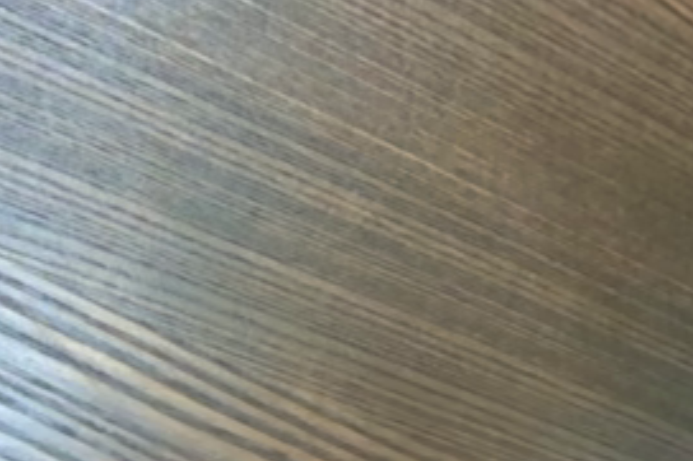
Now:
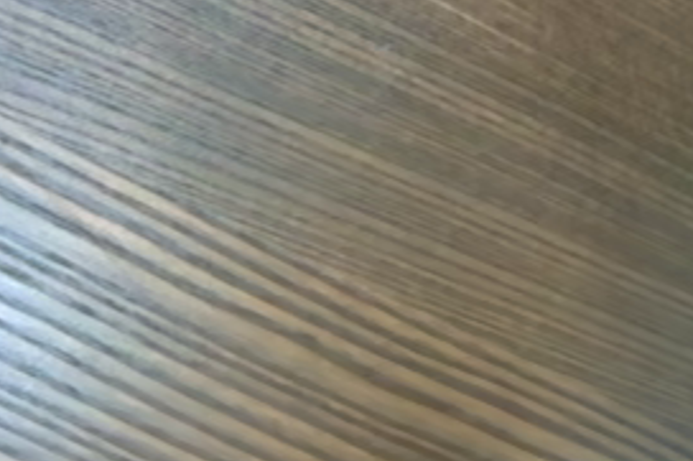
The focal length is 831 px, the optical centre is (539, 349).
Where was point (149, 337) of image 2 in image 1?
[126, 455]
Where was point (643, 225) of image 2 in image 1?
[595, 348]
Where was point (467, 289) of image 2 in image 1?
[430, 408]
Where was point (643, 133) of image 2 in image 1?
[593, 266]
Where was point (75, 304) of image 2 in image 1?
[56, 425]
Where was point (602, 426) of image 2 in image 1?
out of view
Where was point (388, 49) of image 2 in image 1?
[357, 194]
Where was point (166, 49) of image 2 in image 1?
[152, 195]
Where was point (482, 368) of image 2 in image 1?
out of view
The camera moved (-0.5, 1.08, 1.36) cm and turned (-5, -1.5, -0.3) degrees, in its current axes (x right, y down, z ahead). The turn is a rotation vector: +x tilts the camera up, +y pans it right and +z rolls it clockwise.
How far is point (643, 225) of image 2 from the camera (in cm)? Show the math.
Match in image 1: (595, 348)
Lens distortion: small
Without the rotation = (595, 348) rotated by (5, 1.5, 0.3) degrees = (617, 276)
Disparity in y = 276 − 225 = 51 px
Pixels from centre = 276 − 349 = -73 px
Depth = (focal length × move down − pixels from centre × move ahead) / disparity = (831 × 1.08 − (-73) × 1.36) / 51 = (897.48 − (-99.28)) / 51 = 996.76 / 51 = 19.5 cm
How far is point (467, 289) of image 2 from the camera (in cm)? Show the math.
Match in image 1: (430, 408)
Lens distortion: small
Without the rotation = (430, 408) rotated by (5, 1.5, 0.3) degrees = (452, 335)
Disparity in y = 335 − 289 = 46 px
Pixels from centre = 335 − 349 = -14 px
Depth = (focal length × move down − pixels from centre × move ahead) / disparity = (831 × 1.08 − (-14) × 1.36) / 46 = (897.48 − (-19.04)) / 46 = 916.52 / 46 = 19.9 cm
